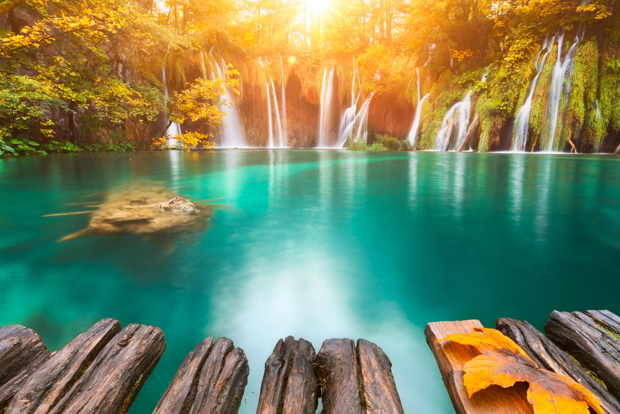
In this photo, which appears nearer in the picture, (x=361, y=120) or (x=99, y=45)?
(x=99, y=45)

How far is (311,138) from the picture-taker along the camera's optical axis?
24248mm

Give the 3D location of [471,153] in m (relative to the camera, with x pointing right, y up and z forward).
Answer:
(7.93, 2.64, 13.40)

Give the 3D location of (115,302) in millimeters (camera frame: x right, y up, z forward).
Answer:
(-1309, -648, 2104)

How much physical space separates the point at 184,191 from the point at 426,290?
16.6 feet

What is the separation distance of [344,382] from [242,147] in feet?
73.0

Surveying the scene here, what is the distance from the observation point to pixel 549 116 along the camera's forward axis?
38.0ft

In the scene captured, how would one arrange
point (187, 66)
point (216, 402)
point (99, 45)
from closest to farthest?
1. point (216, 402)
2. point (99, 45)
3. point (187, 66)

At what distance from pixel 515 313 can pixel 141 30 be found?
13.7 metres

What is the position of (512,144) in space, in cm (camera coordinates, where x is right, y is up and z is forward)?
(984, 301, 1310)

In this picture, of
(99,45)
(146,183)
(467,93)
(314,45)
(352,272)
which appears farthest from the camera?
(314,45)

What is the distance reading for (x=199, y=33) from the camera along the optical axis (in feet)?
64.9

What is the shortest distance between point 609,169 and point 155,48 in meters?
19.3

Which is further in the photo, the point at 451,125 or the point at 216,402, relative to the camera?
the point at 451,125

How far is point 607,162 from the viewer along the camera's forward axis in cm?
873

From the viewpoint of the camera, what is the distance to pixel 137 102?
458 inches

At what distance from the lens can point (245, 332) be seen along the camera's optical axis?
5.96 ft

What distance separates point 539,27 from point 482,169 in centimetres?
1147

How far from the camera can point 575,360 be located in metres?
1.20

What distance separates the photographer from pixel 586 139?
1134cm

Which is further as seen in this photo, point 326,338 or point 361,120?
point 361,120

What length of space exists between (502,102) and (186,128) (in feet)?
59.9

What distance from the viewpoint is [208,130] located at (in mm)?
20325
